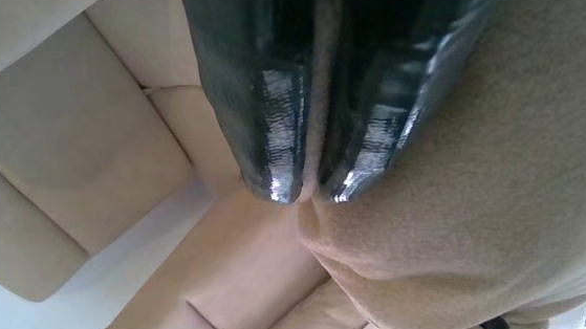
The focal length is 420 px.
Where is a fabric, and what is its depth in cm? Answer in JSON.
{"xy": [63, 123], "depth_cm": 93.6}
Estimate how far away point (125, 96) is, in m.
1.006
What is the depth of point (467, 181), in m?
0.088
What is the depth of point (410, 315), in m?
0.139
